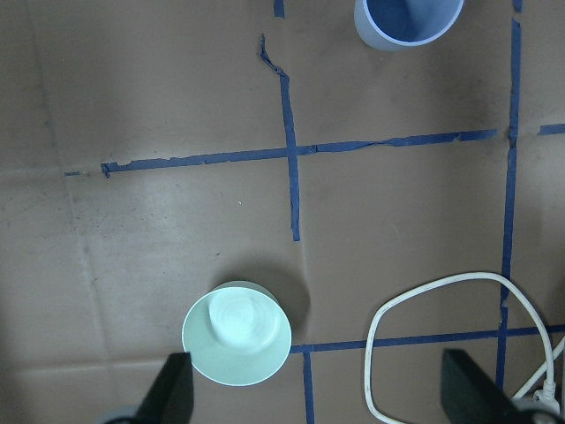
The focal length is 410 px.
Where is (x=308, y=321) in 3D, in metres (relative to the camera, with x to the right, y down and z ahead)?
(0.025, 0.135, 0.488)

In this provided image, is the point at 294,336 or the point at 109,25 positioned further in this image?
the point at 294,336

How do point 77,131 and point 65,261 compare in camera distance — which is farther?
point 65,261

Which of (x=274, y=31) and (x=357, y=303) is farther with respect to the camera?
(x=357, y=303)

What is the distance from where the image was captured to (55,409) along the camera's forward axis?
518 millimetres

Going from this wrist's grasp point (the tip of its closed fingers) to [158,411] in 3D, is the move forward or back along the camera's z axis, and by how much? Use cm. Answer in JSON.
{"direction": "back", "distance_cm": 5.1}

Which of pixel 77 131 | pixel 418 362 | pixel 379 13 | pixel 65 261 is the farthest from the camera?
pixel 418 362

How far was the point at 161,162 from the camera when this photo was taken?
1.451ft

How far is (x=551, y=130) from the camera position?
43.4cm

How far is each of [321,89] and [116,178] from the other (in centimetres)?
24.2

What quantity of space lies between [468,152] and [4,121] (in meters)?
0.50

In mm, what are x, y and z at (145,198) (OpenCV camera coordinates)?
(-158, -12, 452)

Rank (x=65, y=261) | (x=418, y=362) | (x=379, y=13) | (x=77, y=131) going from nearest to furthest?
1. (x=379, y=13)
2. (x=77, y=131)
3. (x=65, y=261)
4. (x=418, y=362)

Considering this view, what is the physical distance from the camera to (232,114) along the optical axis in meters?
0.43

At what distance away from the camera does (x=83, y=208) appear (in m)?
0.45

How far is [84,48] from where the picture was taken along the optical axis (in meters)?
0.41

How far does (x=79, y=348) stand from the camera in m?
0.50

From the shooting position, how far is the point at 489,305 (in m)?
0.48

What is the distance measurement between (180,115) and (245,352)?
0.28 m

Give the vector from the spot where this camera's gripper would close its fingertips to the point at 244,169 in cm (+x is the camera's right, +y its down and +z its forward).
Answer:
(-5.7, -10.4, 28.4)

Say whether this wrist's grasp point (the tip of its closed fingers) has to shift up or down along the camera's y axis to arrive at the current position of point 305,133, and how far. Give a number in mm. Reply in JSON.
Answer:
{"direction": "up", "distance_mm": 140}

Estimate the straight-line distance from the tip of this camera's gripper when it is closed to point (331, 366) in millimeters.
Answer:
370

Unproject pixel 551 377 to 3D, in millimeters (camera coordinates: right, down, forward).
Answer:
(318, 204, 489)

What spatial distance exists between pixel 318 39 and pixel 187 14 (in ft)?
0.44

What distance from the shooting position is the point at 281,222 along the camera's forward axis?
0.46 metres

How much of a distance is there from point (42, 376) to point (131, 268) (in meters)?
0.19

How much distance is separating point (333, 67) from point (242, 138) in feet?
0.39
